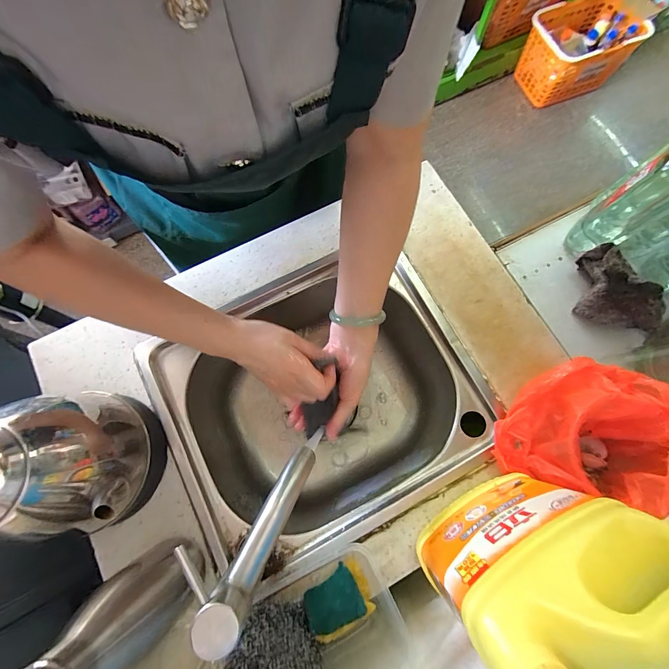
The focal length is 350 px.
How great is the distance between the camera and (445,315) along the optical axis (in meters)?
0.45

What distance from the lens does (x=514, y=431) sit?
0.39m

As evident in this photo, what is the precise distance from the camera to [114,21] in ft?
0.55

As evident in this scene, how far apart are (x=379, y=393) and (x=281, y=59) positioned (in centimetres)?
48.9

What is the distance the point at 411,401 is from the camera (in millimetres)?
579

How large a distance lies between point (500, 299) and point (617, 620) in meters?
0.36

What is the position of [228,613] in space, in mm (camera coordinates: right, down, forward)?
(-68, 181, 225)

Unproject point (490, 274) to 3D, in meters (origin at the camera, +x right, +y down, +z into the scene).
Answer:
(0.213, -0.081, 0.474)

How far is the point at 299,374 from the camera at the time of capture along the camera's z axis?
368 mm

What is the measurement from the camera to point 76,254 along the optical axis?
0.31m

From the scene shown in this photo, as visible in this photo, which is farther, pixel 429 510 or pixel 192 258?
pixel 192 258

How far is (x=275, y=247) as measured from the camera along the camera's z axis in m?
0.48

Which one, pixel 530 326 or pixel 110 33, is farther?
pixel 530 326

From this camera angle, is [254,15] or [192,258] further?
[192,258]

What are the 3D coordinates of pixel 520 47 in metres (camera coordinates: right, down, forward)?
(0.987, -1.522, 1.843)

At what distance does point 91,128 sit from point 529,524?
415mm

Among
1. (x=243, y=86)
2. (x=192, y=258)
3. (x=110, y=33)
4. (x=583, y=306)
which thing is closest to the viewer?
(x=110, y=33)

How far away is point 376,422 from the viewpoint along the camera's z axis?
58.8 centimetres

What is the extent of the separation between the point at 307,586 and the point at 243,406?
281 millimetres

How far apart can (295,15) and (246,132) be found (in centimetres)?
6.9

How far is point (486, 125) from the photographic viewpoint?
181.8 centimetres

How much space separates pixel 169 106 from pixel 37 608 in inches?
22.26

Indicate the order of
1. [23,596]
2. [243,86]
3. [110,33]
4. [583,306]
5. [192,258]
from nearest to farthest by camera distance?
[110,33], [243,86], [23,596], [583,306], [192,258]
